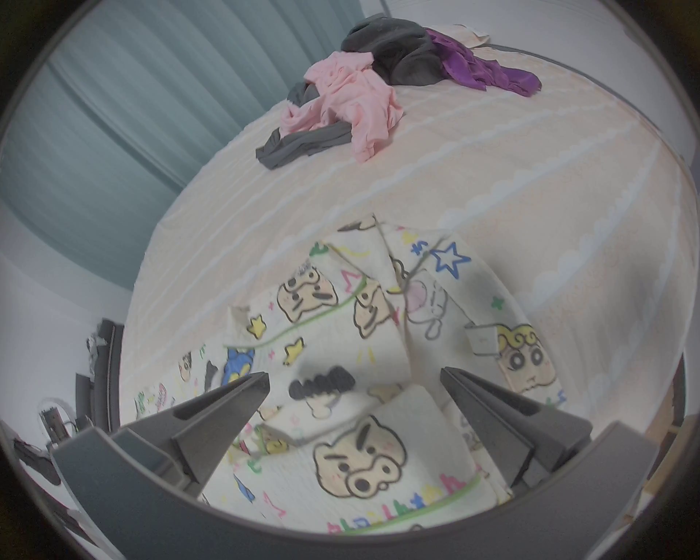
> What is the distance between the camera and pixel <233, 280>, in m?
Approximately 0.212 m
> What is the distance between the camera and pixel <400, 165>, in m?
Approximately 0.176 m
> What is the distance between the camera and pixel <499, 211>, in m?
Approximately 0.117 m
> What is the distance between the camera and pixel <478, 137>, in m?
Approximately 0.151 m
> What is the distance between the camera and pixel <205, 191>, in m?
Approximately 0.494 m
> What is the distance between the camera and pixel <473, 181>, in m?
Approximately 0.135 m
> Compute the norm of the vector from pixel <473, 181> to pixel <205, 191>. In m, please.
Approximately 0.716 m
